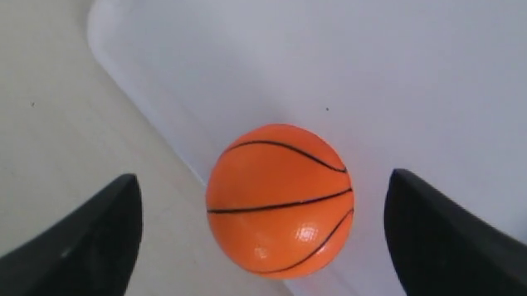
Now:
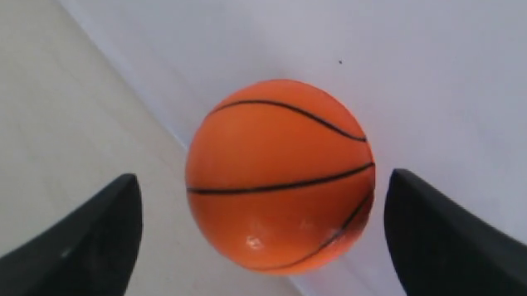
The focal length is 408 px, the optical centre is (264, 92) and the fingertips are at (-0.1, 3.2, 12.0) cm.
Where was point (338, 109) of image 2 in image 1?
[323, 147]
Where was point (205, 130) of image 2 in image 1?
[221, 164]
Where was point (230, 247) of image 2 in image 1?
[240, 255]
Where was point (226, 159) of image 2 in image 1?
[238, 184]
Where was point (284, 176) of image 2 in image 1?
[282, 195]
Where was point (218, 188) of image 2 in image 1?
[232, 208]
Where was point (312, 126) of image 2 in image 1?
[303, 160]
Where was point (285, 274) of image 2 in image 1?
[283, 278]
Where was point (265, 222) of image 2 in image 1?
[269, 234]
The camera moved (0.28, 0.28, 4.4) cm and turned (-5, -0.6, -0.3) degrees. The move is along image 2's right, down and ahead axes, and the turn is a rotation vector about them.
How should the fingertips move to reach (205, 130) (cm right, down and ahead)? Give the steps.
Same point in image 1: (221, 164)
Lens distortion: small
Corrected for the turn = (221, 164) rotated by (5, 0.6, 0.3) degrees = (226, 127)
Disparity in x = 226 - 205 = 21 px
Pixels from centre = 226 - 264 = -38 px
Depth = (focal length * move right - pixels from centre * move ahead) / disparity = (408 * 0.28 - (-38) * 4.4) / 21 = (114.24 - (-167.2)) / 21 = 281.44 / 21 = 13.4 cm
Right of the camera = (x - centre x) * depth / focal length = (205 - 264) * 13.4 / 408 = -1.9 cm
Down from the camera = (y - centre y) * depth / focal length = (130 - 92) * 13.4 / 408 = 1.2 cm
Offset = (right, down, depth) - fingertips = (-1.9, 1.2, 13.4) - (-0.1, 3.2, 12.0) = (-1.8, -2.0, 1.4) cm
Between the fingers? no
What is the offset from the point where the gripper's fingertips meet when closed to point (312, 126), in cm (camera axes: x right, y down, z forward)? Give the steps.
Same point in image 1: (303, 160)
Lens distortion: small
Corrected for the turn = (303, 160) rotated by (5, 0.6, 0.3) degrees = (307, 124)
Disparity in x = 307 - 312 = -5 px, too small to triangulate
Depth ≈ 11.8 cm
Right of the camera = (x - centre x) * depth / focal length = (312 - 264) * 11.8 / 408 = 1.4 cm
Down from the camera = (y - centre y) * depth / focal length = (126 - 92) * 11.8 / 408 = 1.0 cm
Offset = (right, down, depth) - fingertips = (1.4, 1.0, 11.8) - (-0.1, 3.2, 12.0) = (1.5, -2.2, -0.2) cm
Between the fingers? no
